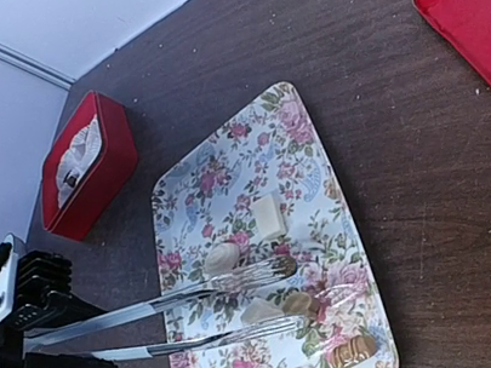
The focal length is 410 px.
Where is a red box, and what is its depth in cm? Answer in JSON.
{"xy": [75, 199], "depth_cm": 56.9}
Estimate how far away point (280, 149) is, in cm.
37.2
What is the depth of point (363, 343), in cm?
24.6
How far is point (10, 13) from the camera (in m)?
0.74
